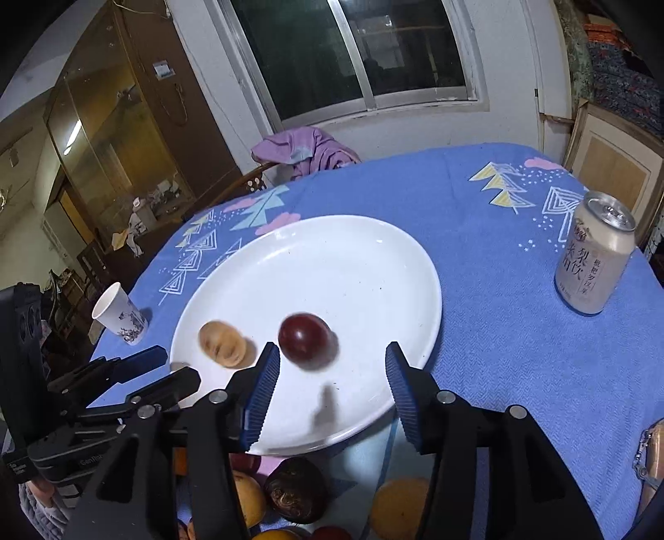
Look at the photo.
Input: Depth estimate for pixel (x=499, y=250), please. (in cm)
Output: 22.3 cm
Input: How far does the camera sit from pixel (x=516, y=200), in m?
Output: 0.262 m
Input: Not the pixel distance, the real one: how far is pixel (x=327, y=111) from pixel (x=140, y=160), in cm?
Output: 104.2 cm
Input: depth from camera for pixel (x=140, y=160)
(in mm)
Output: 938 mm
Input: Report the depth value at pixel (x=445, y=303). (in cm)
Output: 20.5 cm
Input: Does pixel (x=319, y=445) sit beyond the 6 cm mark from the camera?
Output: Yes
